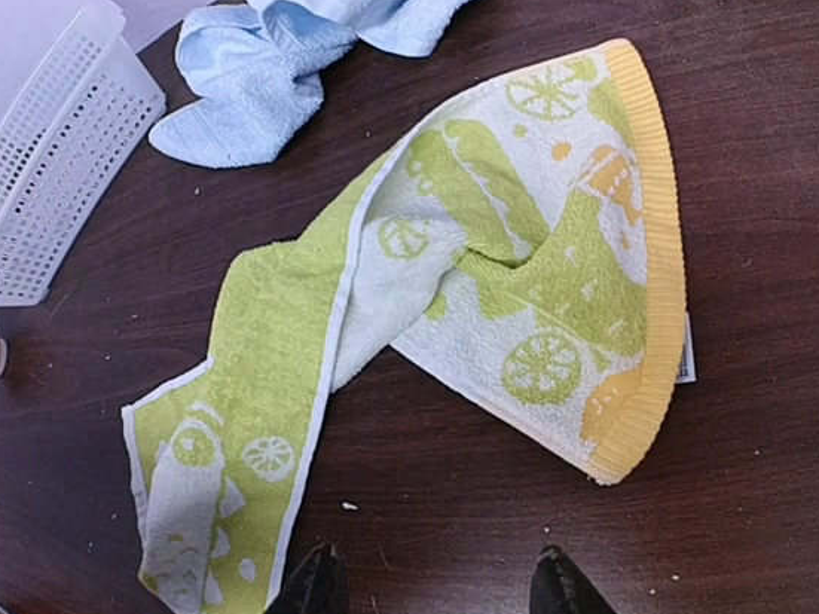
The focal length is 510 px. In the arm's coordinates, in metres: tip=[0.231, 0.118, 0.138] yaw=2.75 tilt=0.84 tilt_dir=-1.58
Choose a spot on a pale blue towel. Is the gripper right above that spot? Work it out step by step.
Pale blue towel: at (317, 36)
Where the gripper would land: (551, 515)
Offset right in the image ≈ -0.115 m
Offset up in the image ≈ 0.293 m
Image right, in the arm's axes = (cos(yaw), sin(yaw)) = (cos(2.75), sin(2.75)) = (-0.924, 0.382)
Image up, in the arm's axes = (-sin(yaw), cos(yaw)) = (-0.382, -0.924)
Move = offset right · image right + offset up · image up = -0.115 · (-0.924, 0.382) + 0.293 · (-0.382, -0.924) = (-0.006, -0.315) m
Target = tip + move = (0.231, 0.118) + (-0.006, -0.315) = (0.225, -0.197) m
Length of the move = √((-0.006)² + (-0.315)²) = 0.315 m
Lined up (within 0.02 m)? 0.315 ≥ 0.02, so no
